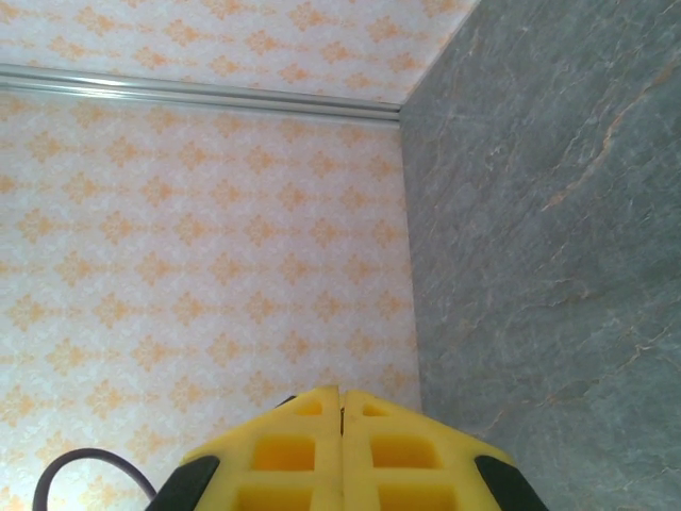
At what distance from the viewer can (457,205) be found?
62.3 cm

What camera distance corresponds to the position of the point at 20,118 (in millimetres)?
720

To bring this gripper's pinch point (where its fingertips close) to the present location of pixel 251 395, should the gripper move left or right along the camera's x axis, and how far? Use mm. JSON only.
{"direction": "left", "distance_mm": 162}

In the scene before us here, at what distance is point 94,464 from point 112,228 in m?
0.382

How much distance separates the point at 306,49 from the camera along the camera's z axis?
2.313 feet

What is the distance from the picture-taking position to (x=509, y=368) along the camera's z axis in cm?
50.3

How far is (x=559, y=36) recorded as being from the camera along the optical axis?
42.4 centimetres

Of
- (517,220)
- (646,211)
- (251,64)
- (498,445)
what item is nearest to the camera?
(646,211)

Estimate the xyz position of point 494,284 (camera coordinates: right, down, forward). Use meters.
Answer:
(0.192, 0.042, 0.532)

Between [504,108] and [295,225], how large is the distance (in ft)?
1.419

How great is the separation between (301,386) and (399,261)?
307 mm

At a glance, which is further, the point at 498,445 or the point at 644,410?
the point at 498,445

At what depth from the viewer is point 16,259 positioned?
675 millimetres

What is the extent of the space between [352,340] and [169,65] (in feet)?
1.951

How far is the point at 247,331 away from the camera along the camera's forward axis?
2.430ft

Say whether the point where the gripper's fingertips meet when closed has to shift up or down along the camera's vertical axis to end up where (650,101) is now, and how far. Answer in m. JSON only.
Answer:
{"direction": "up", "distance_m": 0.156}

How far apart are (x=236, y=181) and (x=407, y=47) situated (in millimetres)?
388

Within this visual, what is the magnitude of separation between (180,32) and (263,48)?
0.430ft

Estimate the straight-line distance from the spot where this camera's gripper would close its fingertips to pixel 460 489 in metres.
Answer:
0.040

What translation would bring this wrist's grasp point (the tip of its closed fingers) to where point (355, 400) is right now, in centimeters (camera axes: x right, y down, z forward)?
(0.2, -0.5, -1.0)

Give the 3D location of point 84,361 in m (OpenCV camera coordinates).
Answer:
(-0.423, 0.178, 0.670)

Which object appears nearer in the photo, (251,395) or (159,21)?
(159,21)

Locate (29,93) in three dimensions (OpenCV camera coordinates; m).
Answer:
(-0.560, -0.282, 0.732)

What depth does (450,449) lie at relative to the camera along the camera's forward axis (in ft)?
0.214

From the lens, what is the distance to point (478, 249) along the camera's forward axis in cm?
56.8

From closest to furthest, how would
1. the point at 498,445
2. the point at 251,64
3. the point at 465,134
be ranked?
the point at 498,445 < the point at 465,134 < the point at 251,64
